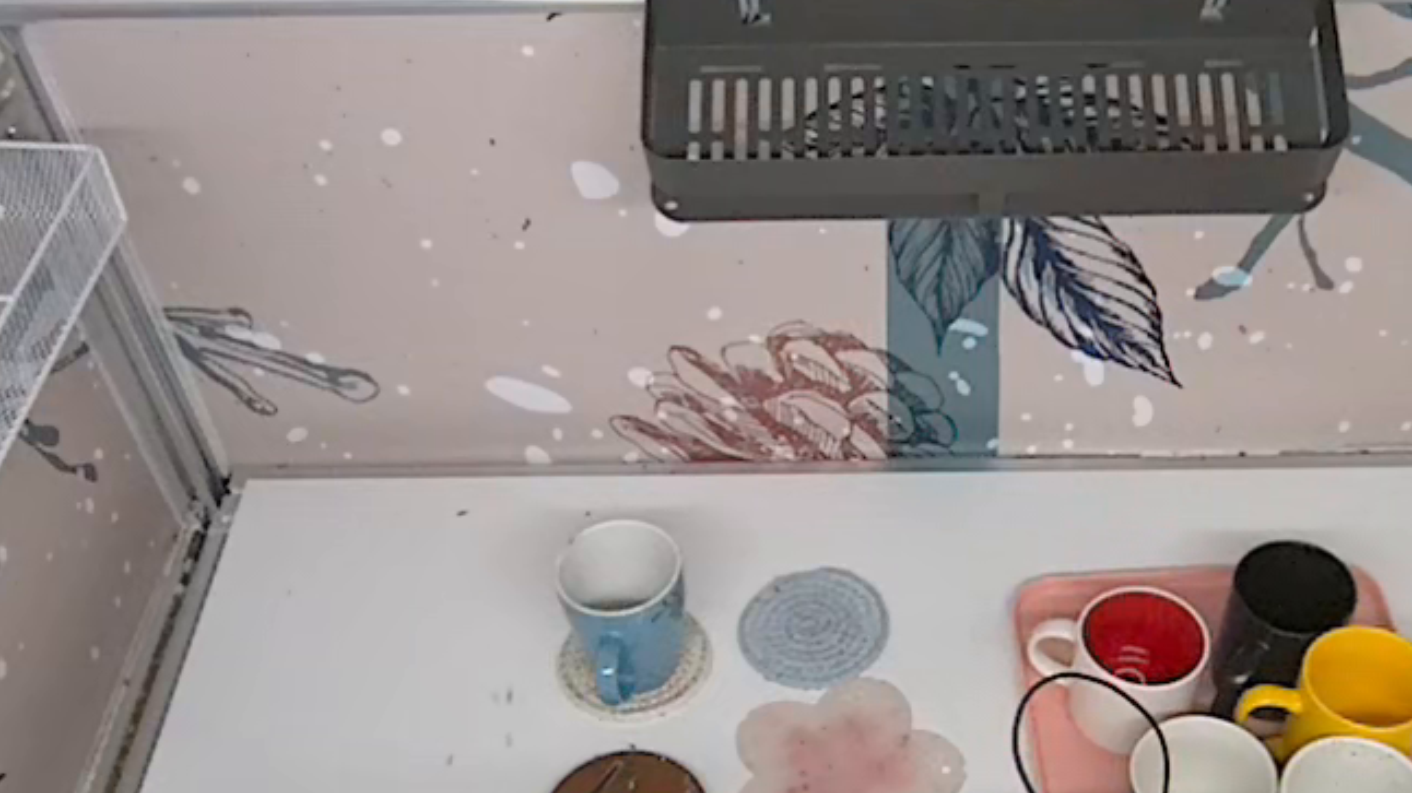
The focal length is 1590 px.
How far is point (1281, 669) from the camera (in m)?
1.01
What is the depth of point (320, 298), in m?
1.16
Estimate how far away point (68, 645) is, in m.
1.14
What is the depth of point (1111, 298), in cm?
118.1
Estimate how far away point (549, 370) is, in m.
1.21
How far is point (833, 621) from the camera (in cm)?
112.7
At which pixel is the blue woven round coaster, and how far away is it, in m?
(816, 625), 1.126 m
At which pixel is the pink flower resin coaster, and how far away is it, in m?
(844, 774), 1.052 m
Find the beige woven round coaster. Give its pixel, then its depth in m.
(698, 658), 1.118 m
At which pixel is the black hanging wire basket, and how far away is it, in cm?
(766, 103), 108.5 cm
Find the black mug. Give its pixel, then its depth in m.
(1288, 590), 1.025 m
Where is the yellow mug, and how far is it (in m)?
(1356, 680), 1.019 m
